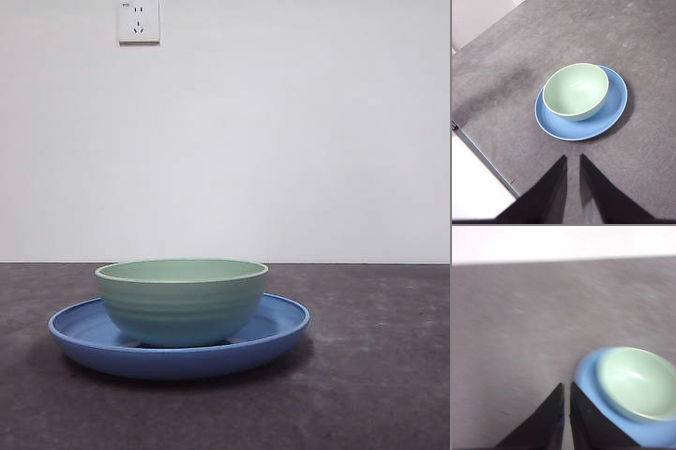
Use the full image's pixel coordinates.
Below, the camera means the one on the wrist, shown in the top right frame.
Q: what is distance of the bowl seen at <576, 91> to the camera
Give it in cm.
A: Measured from the camera, the bowl seen at <576, 91> is 47.3 centimetres away.
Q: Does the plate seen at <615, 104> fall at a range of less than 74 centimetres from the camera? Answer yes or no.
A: yes
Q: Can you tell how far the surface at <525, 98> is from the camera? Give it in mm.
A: The depth of the surface at <525, 98> is 531 millimetres.
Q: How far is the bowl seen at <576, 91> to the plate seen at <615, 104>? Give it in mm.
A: The distance separating the bowl seen at <576, 91> and the plate seen at <615, 104> is roughly 97 millimetres.
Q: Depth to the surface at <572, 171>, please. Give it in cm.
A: The surface at <572, 171> lies at roughly 38.1 centimetres from the camera.
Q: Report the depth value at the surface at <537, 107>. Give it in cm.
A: In this image, the depth of the surface at <537, 107> is roughly 46.7 centimetres.
